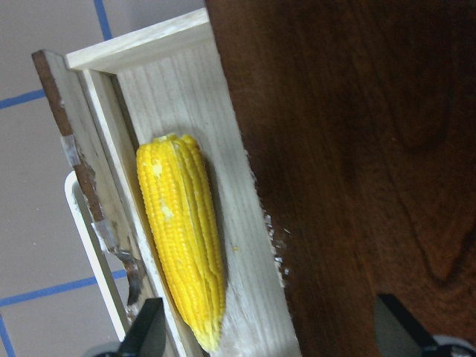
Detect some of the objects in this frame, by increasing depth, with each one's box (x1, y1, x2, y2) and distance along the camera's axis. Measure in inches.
- yellow corn cob: [137, 135, 225, 352]; 9.9 in
- wooden drawer: [33, 9, 300, 356]; 10.6 in

